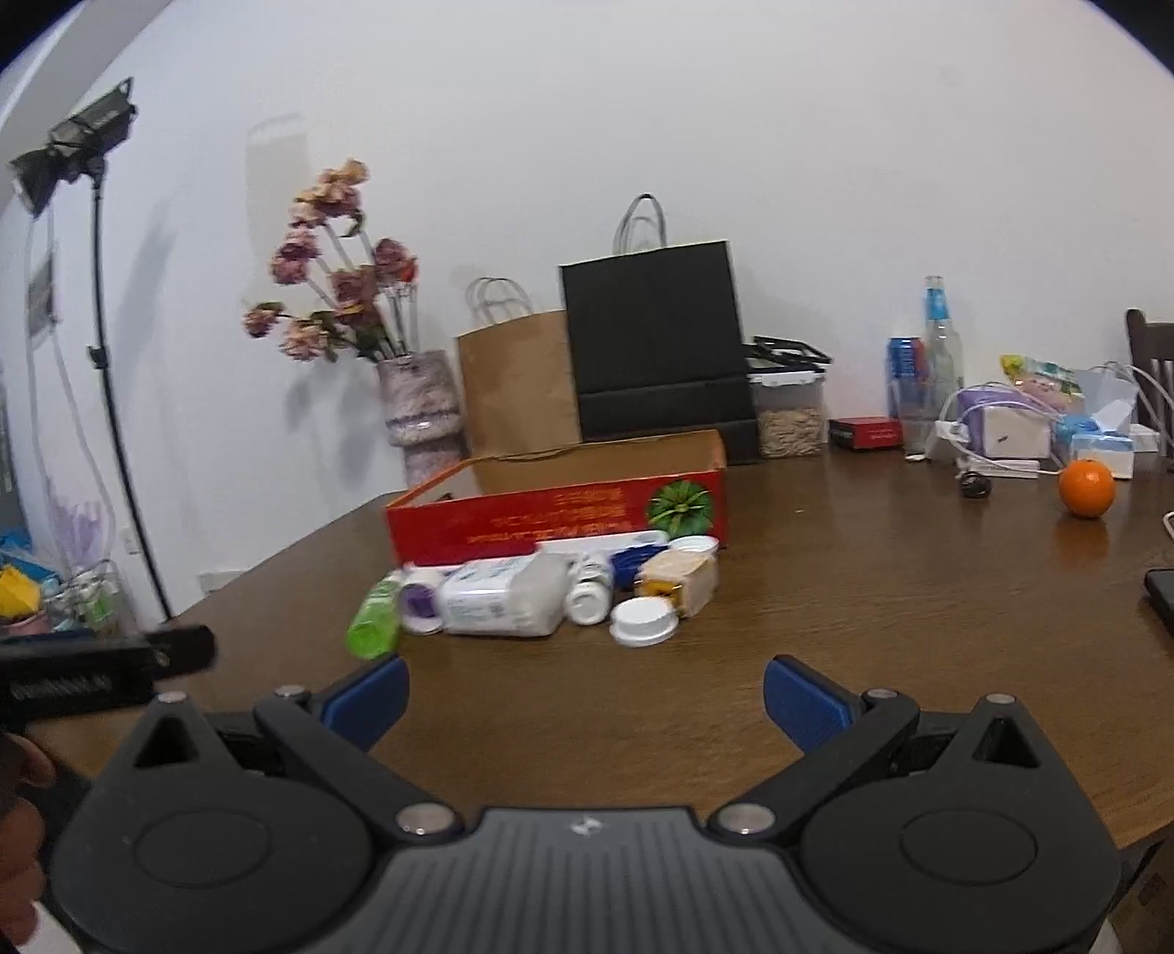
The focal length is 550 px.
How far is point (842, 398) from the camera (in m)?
0.811
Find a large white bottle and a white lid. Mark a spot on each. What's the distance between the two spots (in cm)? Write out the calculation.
Large white bottle: pixel (507, 595), depth ≈ 35.6 cm
White lid: pixel (644, 621), depth ≈ 34.1 cm
Difference across the image ≈ 9.0 cm
Depth difference = 35.6 − 34.1 = 1.5 cm
Distance = √(difference across the image² + depth difference²) = √(9.0² + 1.5²) = 9.1 cm
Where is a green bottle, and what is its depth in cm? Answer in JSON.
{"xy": [373, 617], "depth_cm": 37.5}
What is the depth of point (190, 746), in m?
0.062
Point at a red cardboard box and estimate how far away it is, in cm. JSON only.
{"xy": [558, 514], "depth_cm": 48.2}
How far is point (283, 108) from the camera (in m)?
0.797
